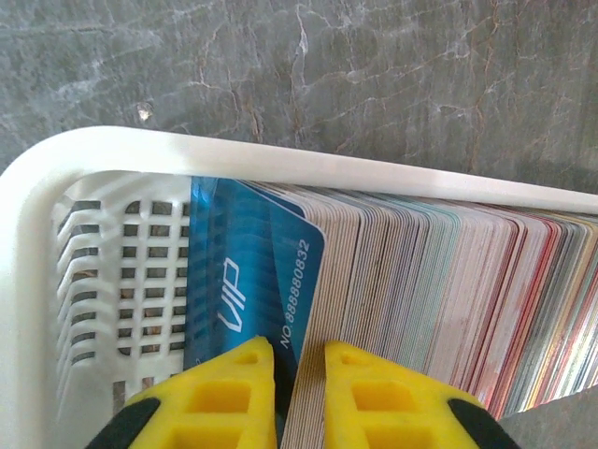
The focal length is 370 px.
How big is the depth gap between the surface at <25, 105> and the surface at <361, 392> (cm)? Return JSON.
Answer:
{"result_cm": 2.3}
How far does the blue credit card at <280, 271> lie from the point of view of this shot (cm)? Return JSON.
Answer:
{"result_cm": 8.3}
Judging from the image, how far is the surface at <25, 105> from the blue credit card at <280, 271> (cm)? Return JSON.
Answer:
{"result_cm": 7.9}
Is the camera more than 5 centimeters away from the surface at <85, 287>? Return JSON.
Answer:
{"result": true}
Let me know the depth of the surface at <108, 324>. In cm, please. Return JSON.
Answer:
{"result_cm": 11.8}
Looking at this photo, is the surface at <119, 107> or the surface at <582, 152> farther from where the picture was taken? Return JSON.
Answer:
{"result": "surface at <582, 152>"}
